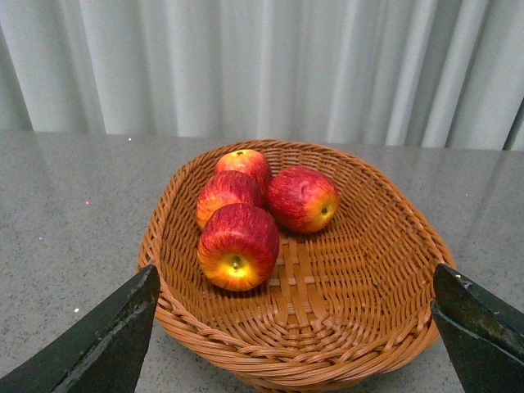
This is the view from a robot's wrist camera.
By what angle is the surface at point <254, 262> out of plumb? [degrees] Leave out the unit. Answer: 0
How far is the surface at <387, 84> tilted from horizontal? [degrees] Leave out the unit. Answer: 90
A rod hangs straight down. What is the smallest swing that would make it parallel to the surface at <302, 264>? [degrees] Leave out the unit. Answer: 88
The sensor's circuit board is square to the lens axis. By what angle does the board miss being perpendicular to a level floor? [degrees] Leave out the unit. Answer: 29
